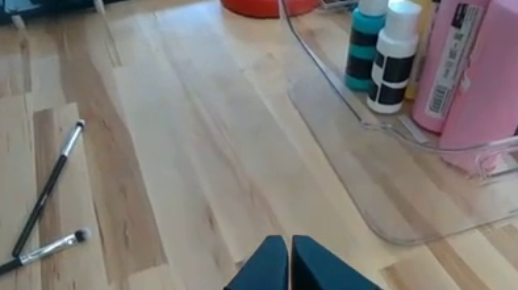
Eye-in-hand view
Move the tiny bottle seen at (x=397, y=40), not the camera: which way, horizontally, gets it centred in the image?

left

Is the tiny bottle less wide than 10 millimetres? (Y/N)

N

